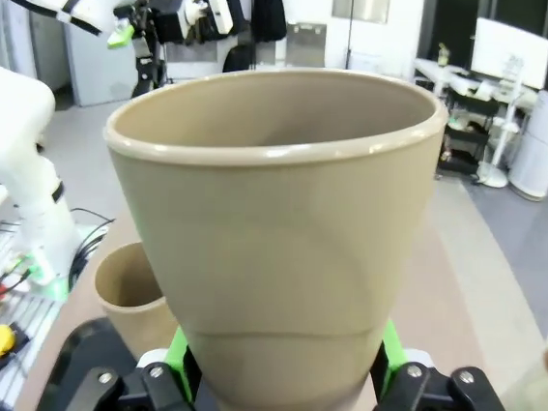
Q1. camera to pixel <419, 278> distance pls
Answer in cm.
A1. 49.8 cm.

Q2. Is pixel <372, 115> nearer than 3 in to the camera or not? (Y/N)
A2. N.

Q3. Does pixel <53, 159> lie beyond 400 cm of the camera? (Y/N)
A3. N.

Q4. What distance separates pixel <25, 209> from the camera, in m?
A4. 0.544 m.

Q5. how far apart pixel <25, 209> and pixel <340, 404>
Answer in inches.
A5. 26.0 in.

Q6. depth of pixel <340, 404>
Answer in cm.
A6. 11.0 cm.

